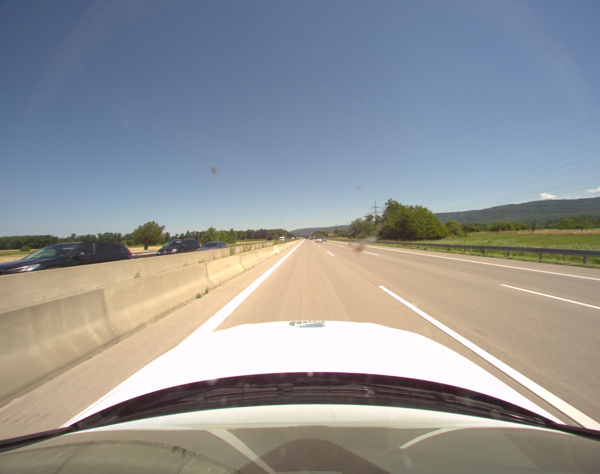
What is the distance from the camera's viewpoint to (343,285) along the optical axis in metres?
7.00

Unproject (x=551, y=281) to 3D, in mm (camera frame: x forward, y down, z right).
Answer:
(7192, 1443, 7918)

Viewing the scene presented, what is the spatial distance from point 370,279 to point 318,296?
2.79 m

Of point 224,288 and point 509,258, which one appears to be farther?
point 509,258

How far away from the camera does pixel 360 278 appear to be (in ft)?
27.0

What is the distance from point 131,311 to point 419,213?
5842 centimetres

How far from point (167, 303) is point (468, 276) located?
9.51m

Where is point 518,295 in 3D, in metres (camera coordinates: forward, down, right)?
(5.53, 1.47, 5.27)

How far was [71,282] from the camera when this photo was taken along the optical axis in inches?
199

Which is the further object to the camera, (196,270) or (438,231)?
(438,231)

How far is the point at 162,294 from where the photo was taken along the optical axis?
4.72m

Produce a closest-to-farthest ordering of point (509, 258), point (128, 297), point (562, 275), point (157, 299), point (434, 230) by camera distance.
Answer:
point (128, 297) → point (157, 299) → point (562, 275) → point (509, 258) → point (434, 230)

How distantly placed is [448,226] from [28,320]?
77354mm

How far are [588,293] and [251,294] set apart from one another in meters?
8.67

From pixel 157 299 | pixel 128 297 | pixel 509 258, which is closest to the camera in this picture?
pixel 128 297

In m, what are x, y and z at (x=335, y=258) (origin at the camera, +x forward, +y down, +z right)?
(16.26, 1.62, 2.26)

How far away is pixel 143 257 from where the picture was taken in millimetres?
7442

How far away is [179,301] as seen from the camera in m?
5.10

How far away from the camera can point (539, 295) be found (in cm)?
556

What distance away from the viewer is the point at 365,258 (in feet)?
52.2

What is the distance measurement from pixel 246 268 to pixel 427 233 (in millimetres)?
52956

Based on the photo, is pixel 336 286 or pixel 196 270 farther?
pixel 336 286

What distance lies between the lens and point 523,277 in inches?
311
